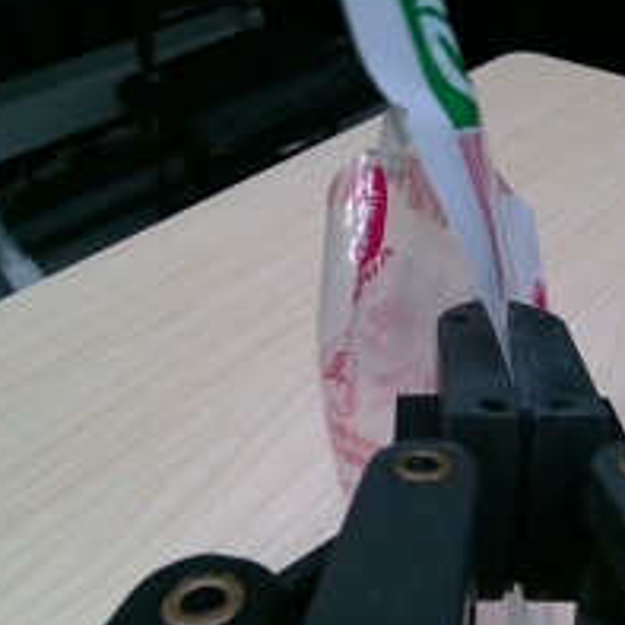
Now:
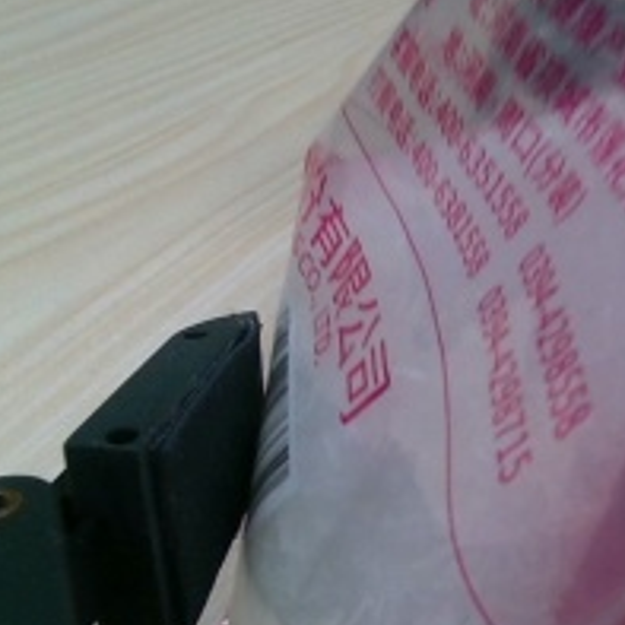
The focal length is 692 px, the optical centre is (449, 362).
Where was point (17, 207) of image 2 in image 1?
hidden
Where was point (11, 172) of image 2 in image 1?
hidden
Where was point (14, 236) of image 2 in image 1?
hidden
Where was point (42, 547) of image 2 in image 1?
on the gripper
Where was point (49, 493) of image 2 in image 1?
on the gripper
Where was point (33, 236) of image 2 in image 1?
hidden
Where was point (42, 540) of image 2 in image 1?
on the gripper
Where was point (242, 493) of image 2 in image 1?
on the gripper
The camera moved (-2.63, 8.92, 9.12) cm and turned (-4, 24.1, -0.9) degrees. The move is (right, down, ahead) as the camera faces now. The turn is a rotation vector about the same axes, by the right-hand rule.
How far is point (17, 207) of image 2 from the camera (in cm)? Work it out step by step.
In image 1: hidden, so can't triangulate
Depth by eye ≈ 20.1 cm
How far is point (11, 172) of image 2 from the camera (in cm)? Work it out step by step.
In image 1: hidden, so can't triangulate
Depth by eye ≈ 21.0 cm
